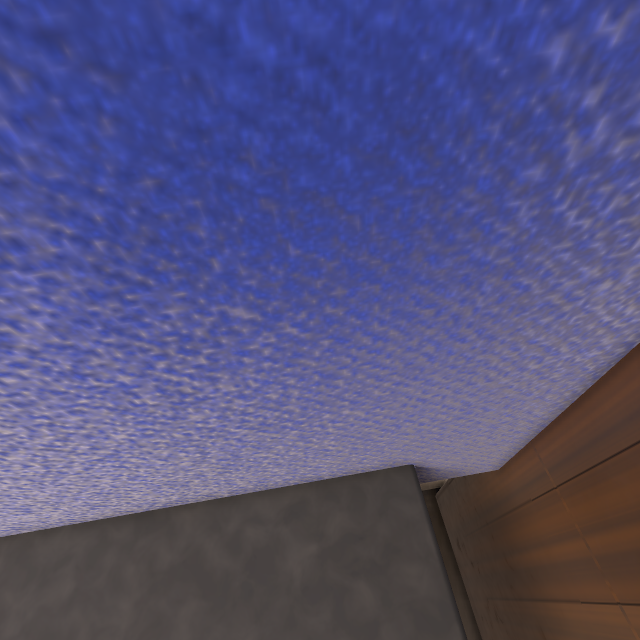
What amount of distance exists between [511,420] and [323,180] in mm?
468

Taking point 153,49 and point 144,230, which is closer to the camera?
point 153,49

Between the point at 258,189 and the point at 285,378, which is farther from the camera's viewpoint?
the point at 285,378

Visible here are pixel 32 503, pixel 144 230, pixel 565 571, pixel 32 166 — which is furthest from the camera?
pixel 565 571

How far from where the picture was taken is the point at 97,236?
17.3cm

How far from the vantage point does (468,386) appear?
1.229 feet

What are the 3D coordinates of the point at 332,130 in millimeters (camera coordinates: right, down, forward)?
(6, -84, 150)

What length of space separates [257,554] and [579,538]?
1.575 ft

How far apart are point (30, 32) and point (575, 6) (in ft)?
0.645

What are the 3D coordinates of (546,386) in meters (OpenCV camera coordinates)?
(0.273, 0.080, 0.406)

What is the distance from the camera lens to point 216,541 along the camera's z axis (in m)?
0.536

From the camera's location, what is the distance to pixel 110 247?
17.9 cm

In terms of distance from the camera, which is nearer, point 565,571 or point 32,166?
point 32,166

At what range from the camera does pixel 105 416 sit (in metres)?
0.313

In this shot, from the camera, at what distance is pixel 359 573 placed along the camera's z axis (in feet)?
1.621

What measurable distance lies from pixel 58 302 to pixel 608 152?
1.050 ft

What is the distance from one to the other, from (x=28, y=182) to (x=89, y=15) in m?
0.076

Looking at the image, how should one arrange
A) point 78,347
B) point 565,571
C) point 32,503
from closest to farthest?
point 78,347 < point 32,503 < point 565,571

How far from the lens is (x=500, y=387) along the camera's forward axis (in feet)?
1.276

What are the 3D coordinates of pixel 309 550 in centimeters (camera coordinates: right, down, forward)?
(-1.6, 35.4, 51.7)

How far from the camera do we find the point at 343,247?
201 millimetres

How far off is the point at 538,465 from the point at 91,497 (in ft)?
2.290

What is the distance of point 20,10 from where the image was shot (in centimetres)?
10.9
